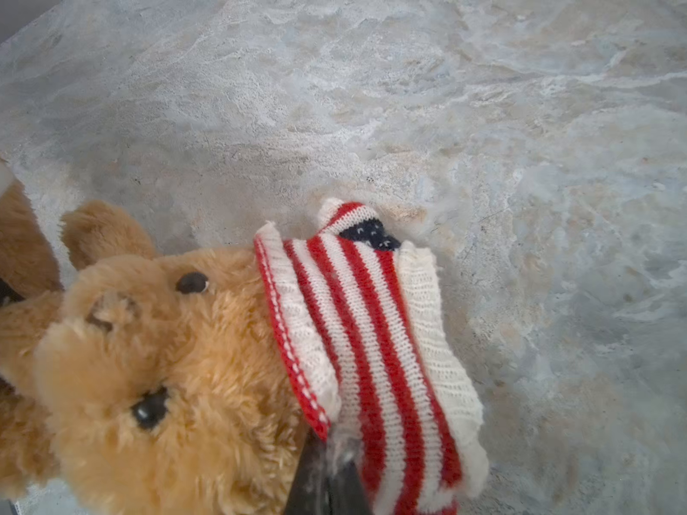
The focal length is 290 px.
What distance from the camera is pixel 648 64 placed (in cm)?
26.1

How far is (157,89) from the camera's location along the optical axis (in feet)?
0.994

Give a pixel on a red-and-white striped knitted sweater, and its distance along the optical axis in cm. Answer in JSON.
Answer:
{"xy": [372, 334], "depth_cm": 12.7}

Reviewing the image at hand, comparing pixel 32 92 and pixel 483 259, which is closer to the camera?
pixel 483 259

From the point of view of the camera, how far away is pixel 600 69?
0.263 m

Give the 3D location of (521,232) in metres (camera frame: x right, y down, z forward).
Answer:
(0.121, -0.015, 0.212)

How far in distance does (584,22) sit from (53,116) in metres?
0.527

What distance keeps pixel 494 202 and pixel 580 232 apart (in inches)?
2.17

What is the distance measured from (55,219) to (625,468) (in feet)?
1.453

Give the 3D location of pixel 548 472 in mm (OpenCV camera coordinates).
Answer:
(109, 107, 158)

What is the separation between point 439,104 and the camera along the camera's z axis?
0.862ft

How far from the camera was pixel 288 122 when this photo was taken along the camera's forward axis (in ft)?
0.882

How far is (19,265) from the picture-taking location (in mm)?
138

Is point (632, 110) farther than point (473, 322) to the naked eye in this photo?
Yes

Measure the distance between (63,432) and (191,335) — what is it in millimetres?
46

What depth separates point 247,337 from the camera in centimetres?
10.3

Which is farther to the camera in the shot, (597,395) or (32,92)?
(32,92)

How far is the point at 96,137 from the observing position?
0.931 feet
